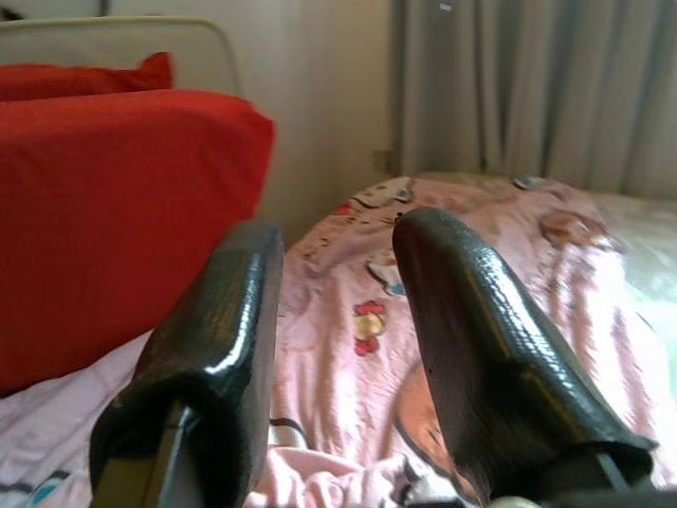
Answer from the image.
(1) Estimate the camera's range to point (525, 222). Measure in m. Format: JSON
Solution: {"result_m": 0.942}
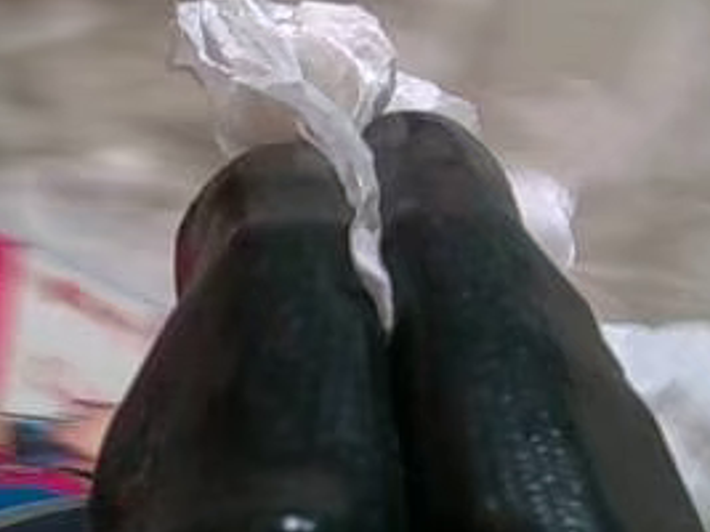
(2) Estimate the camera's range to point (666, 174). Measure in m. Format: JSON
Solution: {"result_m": 0.312}
